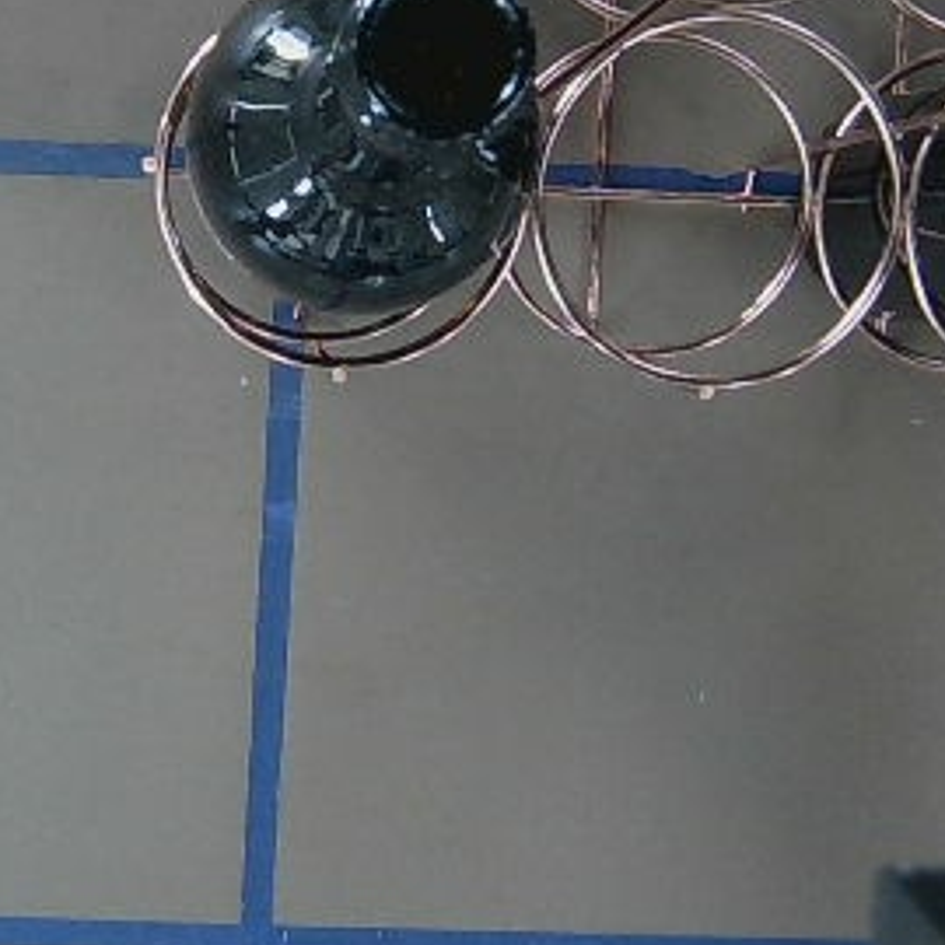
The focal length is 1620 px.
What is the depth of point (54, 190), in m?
0.479
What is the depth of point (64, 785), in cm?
49.6
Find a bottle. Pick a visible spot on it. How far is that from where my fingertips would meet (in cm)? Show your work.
Where the fingertips would meet: at (368, 912), depth ≈ 16.0 cm
Bottle: at (365, 120), depth ≈ 23.2 cm
Ahead = object depth − fingertip depth = 23.2 − 16.0 = 7.2 cm
Right of the fingertips ≈ 0.4 cm
Down from the fingertips ≈ -8.6 cm
Total distance = √(ahead² + right² + down²) = √(7.2² + 0.4² + (-8.6)²) = 11.2 cm
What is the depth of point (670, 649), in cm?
49.8
